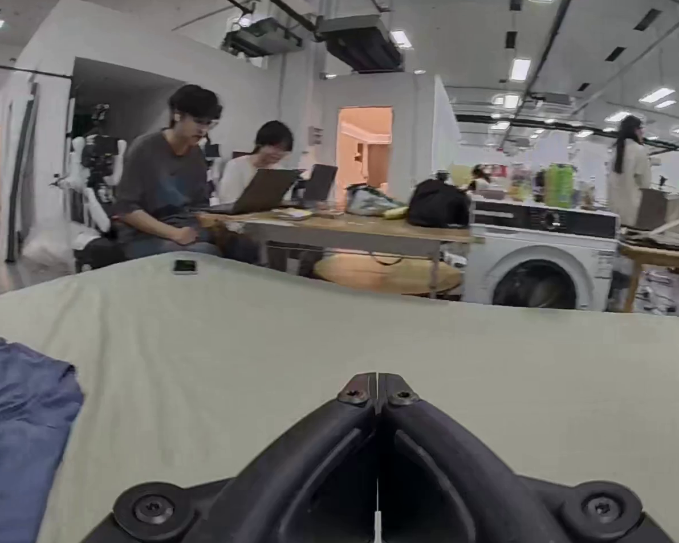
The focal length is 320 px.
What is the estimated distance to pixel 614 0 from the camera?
121.06 inches

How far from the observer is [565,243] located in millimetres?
965

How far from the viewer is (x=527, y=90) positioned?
602.4cm

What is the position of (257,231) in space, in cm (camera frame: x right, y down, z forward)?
(-36.5, -17.4, 141.4)

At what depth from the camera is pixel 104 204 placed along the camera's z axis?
2.348 meters

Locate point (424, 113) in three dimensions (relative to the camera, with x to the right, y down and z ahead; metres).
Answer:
(1.570, -2.970, 5.466)

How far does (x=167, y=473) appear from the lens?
0.282m

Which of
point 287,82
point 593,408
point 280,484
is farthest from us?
point 287,82

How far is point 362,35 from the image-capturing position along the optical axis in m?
4.211

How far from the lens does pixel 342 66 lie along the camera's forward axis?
5.888 meters

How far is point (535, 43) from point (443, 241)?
307.31 inches

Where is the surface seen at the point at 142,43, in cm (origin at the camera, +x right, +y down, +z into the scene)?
(-285.8, -300.6, 321.6)

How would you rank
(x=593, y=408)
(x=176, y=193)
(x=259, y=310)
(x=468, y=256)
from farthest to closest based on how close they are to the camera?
(x=176, y=193)
(x=468, y=256)
(x=259, y=310)
(x=593, y=408)

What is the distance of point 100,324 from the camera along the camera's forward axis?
559 millimetres

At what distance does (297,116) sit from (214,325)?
19.276ft

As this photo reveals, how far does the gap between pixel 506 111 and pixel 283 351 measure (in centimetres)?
834.4

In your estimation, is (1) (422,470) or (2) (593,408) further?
(2) (593,408)

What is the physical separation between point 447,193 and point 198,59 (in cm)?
504.8

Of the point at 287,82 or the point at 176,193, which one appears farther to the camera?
the point at 287,82

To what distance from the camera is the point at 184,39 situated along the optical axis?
3.763 meters

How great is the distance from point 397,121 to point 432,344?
5.919m

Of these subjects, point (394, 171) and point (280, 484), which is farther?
point (394, 171)

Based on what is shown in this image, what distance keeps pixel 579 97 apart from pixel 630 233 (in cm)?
799.0
